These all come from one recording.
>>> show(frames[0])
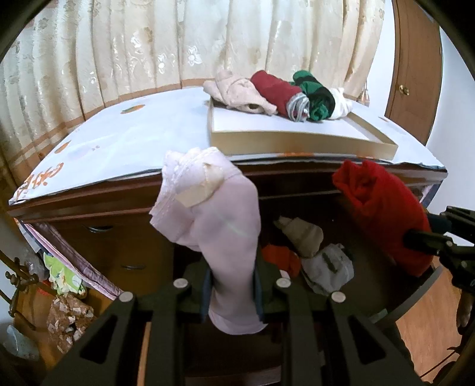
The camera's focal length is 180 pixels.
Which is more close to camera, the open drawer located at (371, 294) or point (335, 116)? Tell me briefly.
Pretty sure it's the open drawer located at (371, 294).
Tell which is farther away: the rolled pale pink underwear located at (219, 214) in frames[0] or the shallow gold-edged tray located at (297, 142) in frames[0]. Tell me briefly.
The shallow gold-edged tray sits farther back.
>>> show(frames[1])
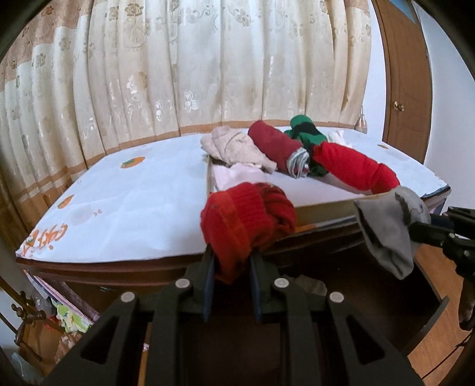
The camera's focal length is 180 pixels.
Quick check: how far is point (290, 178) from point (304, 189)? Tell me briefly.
Around 4.0 cm.
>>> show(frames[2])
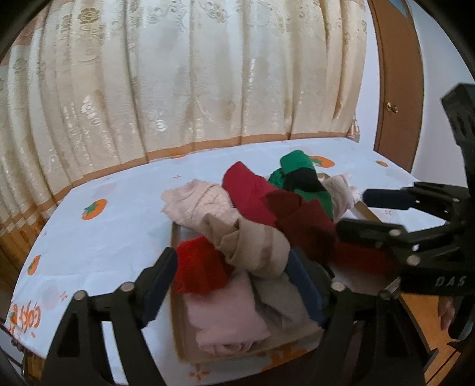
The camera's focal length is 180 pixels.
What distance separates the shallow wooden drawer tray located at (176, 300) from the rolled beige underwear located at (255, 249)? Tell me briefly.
Around 10.4 cm.
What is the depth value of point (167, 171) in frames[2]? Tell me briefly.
Estimated at 48.0 cm.
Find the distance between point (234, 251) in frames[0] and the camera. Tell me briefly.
9.2 cm, roughly.
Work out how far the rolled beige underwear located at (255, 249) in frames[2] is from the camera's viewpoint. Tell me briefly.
Looks like 17.0 cm.
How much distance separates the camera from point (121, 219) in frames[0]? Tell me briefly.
Around 22.6 cm.
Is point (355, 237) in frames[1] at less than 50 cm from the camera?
yes
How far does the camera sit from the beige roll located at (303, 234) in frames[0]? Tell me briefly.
It's roughly 26.3 cm from the lens.
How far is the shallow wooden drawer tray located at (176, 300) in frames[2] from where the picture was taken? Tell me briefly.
Close to 17.1 cm.
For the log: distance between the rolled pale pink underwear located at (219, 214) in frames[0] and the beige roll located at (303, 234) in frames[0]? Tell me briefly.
I'd say 21.0 cm.
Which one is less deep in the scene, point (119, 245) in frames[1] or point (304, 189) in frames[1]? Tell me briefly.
It looks like point (119, 245) in frames[1] is nearer.
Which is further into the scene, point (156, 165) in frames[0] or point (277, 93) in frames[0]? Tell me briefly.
Point (277, 93) in frames[0], it's more distant.
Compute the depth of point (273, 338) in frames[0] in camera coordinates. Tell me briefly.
It's 18.3 cm away.
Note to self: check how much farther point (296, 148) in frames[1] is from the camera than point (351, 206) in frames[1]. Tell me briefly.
Looks like 7.7 cm.
